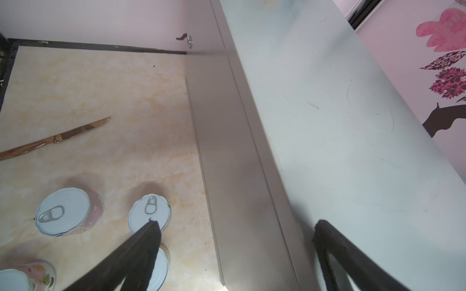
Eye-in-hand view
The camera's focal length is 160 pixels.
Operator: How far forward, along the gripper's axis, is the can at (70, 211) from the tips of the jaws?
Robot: About 14.6 centimetres.
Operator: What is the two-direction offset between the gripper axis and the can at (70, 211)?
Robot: Left 29.0 centimetres and down 15.1 centimetres.
